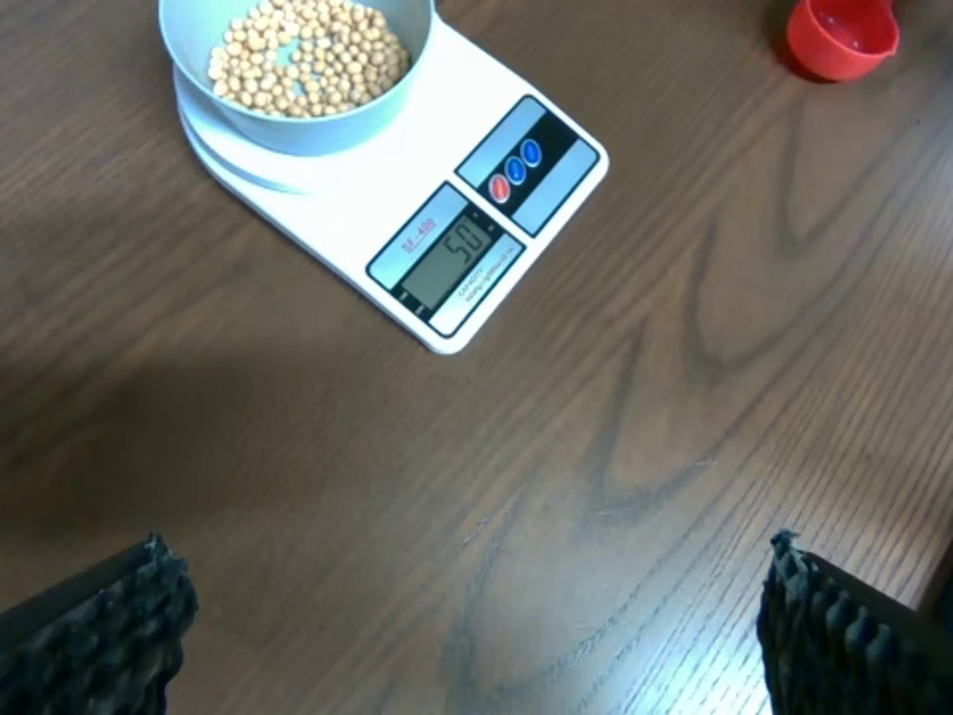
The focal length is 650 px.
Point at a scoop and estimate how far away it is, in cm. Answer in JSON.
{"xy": [862, 38], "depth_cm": 41.0}
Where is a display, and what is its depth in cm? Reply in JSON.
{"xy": [457, 251], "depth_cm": 33.4}
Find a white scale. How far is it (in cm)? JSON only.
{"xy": [390, 207], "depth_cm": 33.1}
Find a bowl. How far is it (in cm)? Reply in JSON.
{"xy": [191, 46], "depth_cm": 29.6}
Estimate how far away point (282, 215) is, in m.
0.324
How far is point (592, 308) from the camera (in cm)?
35.4
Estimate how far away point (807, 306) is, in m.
0.371
